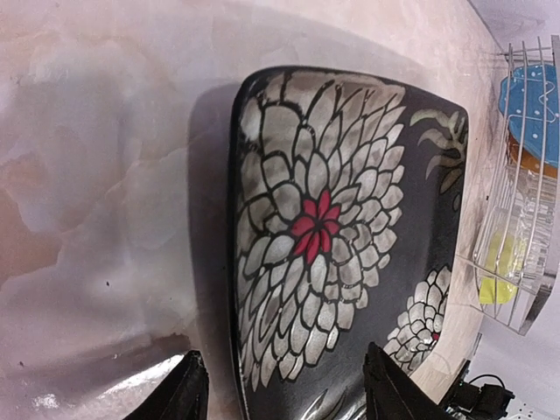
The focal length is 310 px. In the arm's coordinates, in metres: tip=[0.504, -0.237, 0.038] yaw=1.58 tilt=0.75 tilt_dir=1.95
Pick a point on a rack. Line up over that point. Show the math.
Rack: at (514, 262)
Where the gripper would land: (262, 348)
Error right in the picture ≈ 0.287 m
Error up in the picture ≈ -0.042 m (measured in the arm's xy plane; from this camera angle, the point appears above the landing spot)
Picture right, in the arm's axes = (cos(yaw), sin(yaw)) = (cos(1.58), sin(1.58)) = (-0.009, 1.000)
Picture up, in the arm's axes = (-sin(yaw), cos(yaw)) = (-1.000, -0.009)
Move = error right × picture right + error up × picture up = 0.287 × (-0.009, 1.000) + (-0.042) × (-1.000, -0.009) = (0.039, 0.287) m
Goal = tip + move = (0.504, -0.237) + (0.039, 0.287) = (0.543, 0.050) m
Length of the move = √(0.039² + 0.287²) = 0.290 m
Lined up to begin with (within 0.02 m)? 0.290 ≥ 0.02, so no
